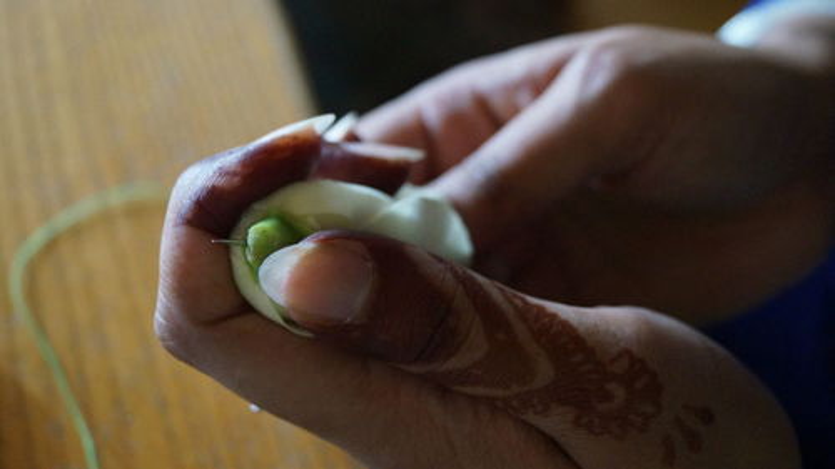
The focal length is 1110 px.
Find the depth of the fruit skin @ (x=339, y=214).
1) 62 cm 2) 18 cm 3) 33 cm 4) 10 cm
2

